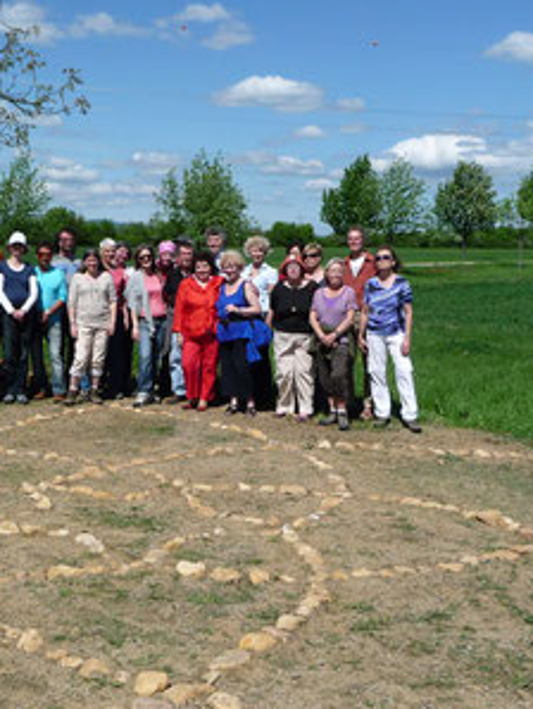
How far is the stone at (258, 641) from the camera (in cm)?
473.0
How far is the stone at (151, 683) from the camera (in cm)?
428.1
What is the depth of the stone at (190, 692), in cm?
421.1
